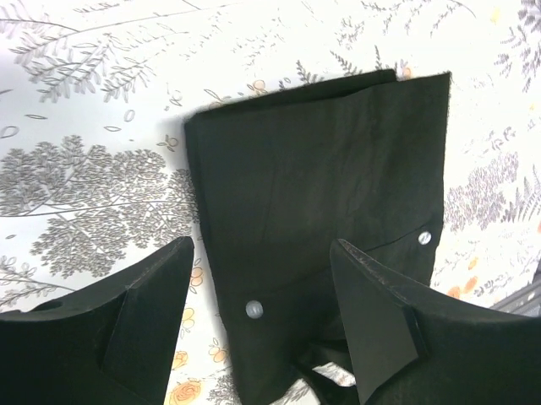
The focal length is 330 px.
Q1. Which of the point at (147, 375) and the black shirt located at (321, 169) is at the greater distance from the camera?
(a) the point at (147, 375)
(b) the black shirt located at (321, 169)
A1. (b)

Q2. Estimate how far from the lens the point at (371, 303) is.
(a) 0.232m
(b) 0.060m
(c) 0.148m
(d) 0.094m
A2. (d)

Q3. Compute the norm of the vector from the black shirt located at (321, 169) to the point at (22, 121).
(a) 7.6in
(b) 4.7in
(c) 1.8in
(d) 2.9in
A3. (a)

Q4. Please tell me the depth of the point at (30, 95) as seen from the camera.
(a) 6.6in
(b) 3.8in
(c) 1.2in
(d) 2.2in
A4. (a)

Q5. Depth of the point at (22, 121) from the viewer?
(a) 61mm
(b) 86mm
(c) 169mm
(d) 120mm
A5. (c)

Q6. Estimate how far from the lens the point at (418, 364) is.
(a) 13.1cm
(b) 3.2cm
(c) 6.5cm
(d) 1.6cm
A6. (c)

